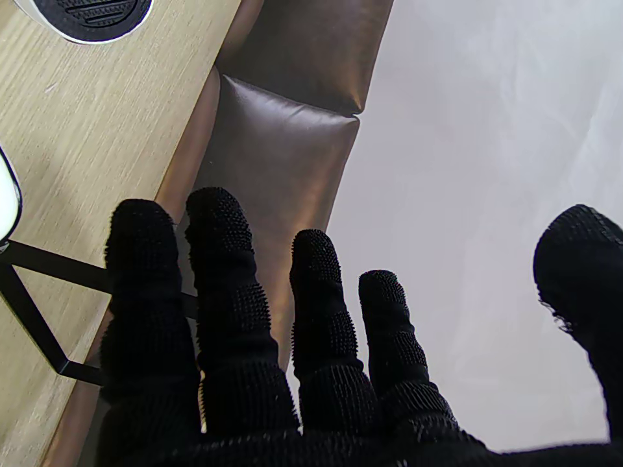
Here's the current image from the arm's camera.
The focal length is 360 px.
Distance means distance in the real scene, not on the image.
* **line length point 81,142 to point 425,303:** 411 millimetres.
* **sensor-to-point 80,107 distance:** 267 millimetres.
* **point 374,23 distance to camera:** 506 millimetres.
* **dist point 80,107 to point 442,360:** 464 millimetres.
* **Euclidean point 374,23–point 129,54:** 352 millimetres.
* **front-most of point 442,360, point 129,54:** Point 129,54.
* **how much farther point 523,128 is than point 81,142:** 212 millimetres.
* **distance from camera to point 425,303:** 462 millimetres.
